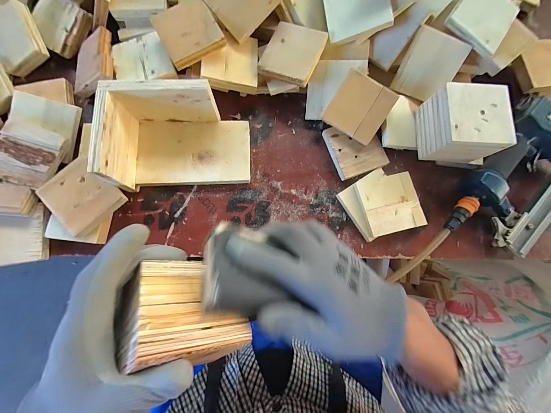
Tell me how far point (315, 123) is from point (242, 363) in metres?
0.406

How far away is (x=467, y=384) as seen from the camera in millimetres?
218

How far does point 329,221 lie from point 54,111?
0.463m

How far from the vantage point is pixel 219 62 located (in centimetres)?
36.8

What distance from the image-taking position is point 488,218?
1.273ft

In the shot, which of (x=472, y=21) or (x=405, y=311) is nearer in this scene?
(x=405, y=311)

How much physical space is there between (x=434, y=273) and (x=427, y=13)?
929 millimetres

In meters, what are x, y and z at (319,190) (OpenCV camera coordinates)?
(0.074, -0.027, 0.396)

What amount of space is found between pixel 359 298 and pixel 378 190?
223mm

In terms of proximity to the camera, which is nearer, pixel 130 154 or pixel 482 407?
pixel 482 407

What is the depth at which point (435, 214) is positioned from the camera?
398 millimetres

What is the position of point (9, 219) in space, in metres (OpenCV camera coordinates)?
(-0.383, 0.019, 0.342)

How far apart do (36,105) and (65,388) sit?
404 mm

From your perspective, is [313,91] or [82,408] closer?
[82,408]

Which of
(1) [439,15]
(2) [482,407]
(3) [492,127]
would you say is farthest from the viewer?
(1) [439,15]

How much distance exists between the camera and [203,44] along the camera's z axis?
0.345m

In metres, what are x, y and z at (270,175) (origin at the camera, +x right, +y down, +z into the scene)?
(-0.009, -0.051, 0.395)

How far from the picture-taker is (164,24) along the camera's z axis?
353 mm

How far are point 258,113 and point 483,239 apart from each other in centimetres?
43.3

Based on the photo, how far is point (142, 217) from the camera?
0.371 metres

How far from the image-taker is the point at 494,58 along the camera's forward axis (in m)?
0.382

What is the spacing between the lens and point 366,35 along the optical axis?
0.362 metres

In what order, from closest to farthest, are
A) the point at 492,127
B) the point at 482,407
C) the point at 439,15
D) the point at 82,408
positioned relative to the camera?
the point at 82,408
the point at 482,407
the point at 492,127
the point at 439,15
